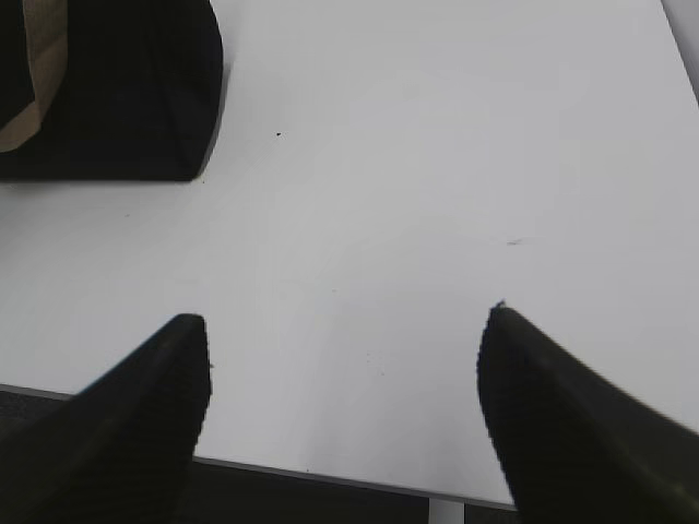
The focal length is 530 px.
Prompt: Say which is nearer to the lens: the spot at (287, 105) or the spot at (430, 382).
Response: The spot at (430, 382).

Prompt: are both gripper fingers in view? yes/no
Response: Yes, both are.

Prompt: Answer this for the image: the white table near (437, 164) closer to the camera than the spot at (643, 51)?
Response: Yes.

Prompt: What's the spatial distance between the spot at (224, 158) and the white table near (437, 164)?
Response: Approximately 7.0 inches.

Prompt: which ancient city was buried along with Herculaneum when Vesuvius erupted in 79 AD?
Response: Pompeii

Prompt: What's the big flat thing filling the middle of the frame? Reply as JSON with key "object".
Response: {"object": "white tabletop"}

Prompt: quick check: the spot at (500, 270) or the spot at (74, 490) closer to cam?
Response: The spot at (74, 490).

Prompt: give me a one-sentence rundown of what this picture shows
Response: A wrist-camera view of a mostly bare white tabletop, with a black and brown object at the top left and two dark blurry gripper fingers at the bottom.

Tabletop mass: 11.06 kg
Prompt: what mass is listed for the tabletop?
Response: The tabletop's mass is listed as 11.06 kg.

